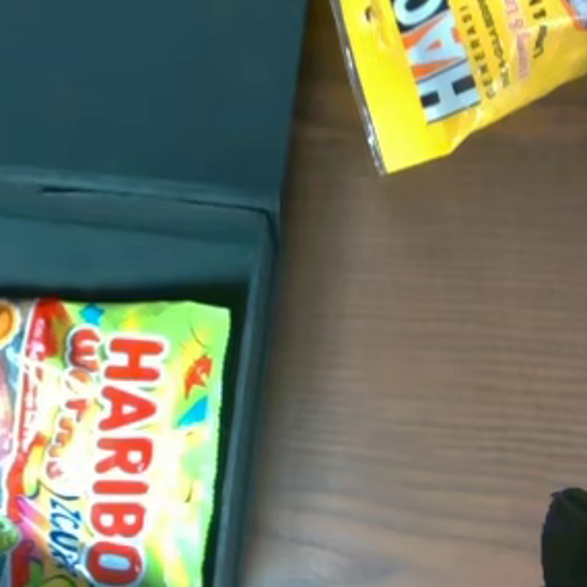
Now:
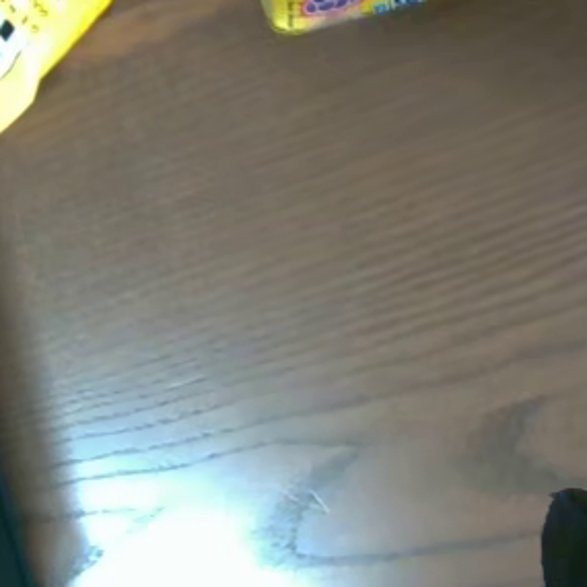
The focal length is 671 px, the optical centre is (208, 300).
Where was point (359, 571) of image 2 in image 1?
out of view
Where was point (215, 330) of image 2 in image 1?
[513, 420]
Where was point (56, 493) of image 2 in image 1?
[297, 515]
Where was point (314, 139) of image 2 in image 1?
out of view
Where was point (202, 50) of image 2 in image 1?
out of view
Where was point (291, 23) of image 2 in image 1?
out of view
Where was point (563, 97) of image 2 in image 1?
out of view
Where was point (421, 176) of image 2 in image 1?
out of view
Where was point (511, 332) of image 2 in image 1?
out of view
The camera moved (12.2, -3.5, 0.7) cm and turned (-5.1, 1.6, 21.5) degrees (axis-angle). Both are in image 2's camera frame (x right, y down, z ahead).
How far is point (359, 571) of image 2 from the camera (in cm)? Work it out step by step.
Same point in image 1: out of view, so can't triangulate
Depth by eye ≈ 28.2 cm
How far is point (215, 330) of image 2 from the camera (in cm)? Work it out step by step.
Same point in image 1: (513, 420)
Lens distortion: small
Corrected for the turn = (513, 420) rotated by (5.1, -1.6, -21.5) degrees = (501, 245)
Parallax in x = 501 - 215 = 286 px
Pixels from centre = 501 - 208 = 293 px
Depth = (focal length · move right - pixels from centre · move ahead) / parallax = (671 · 12.2 - 293 · 0.7) / 286 = (8186.2 - 205.1) / 286 = 7981.1 / 286 = 27.9 cm
